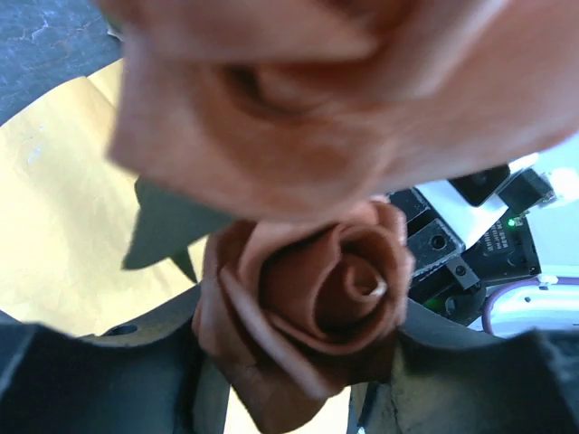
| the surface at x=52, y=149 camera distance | 40 cm |
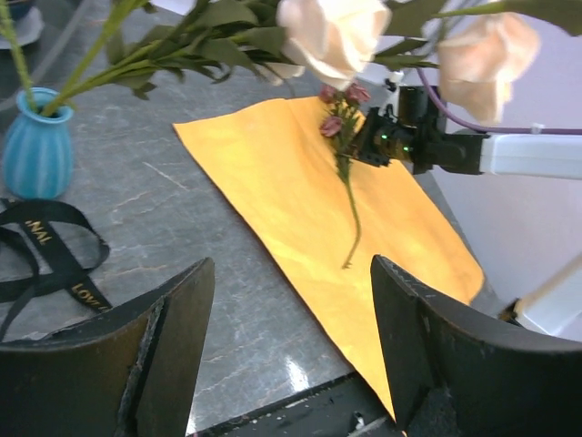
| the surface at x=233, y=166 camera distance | 56 cm |
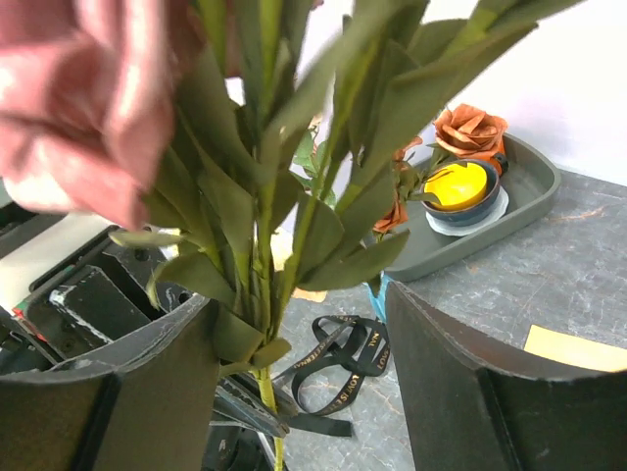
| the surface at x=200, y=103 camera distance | 8 cm |
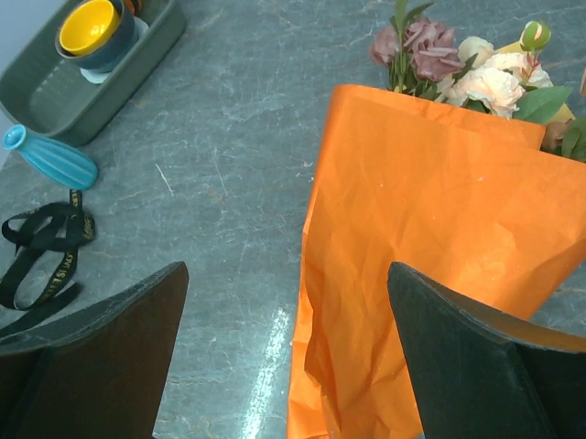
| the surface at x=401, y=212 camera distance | 31 cm |
